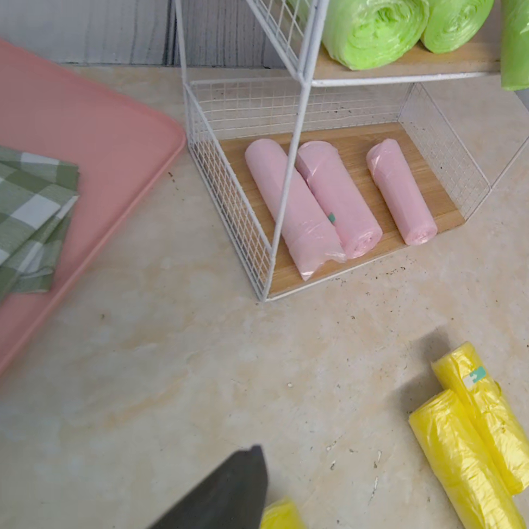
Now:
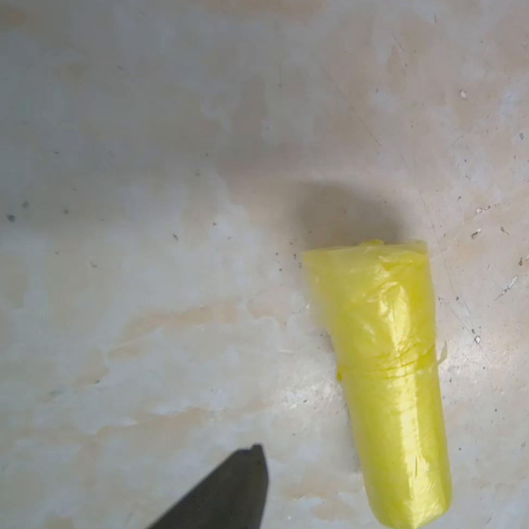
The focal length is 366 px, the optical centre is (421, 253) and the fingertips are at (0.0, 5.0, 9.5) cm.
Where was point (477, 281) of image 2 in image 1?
[348, 499]
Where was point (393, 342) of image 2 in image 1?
out of view
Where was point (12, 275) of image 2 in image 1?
out of view
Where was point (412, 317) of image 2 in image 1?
out of view
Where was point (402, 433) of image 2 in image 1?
out of view
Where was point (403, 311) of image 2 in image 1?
out of view
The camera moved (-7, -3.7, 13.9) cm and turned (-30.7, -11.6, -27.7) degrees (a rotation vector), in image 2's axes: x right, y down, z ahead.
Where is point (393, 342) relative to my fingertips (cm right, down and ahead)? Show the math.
Match in image 1: out of view, so can't triangulate
Depth by eye ≈ 16.9 cm
Right of the camera ≈ -1.3 cm
Down from the camera ≈ 3.8 cm
From the fingertips = (right, down, depth) - fingertips = (-1.3, 3.8, 16.9) - (0.0, 5.0, 9.5) = (-1.3, -1.2, 7.4) cm
If I closed now, would that point be between the fingertips? no
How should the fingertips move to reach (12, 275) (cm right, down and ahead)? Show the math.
Match in image 1: out of view, so can't triangulate
Depth by eye ≈ 15.6 cm
Right of the camera ≈ -17.5 cm
Down from the camera ≈ 0.8 cm
From the fingertips = (right, down, depth) - fingertips = (-17.5, 0.8, 15.6) - (0.0, 5.0, 9.5) = (-17.5, -4.2, 6.1) cm
If I closed now, would that point be between the fingertips? no
